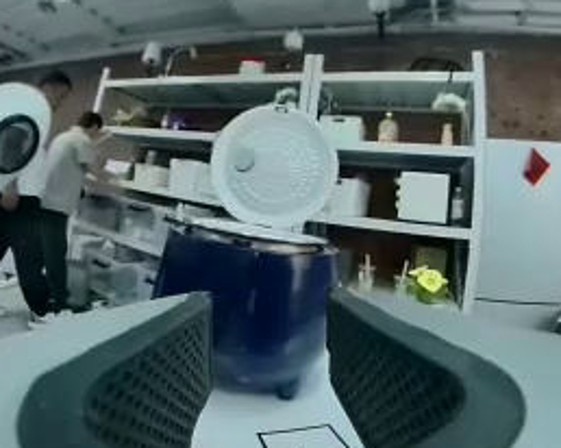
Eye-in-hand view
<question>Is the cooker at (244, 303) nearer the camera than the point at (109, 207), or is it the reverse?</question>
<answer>The cooker at (244, 303).</answer>
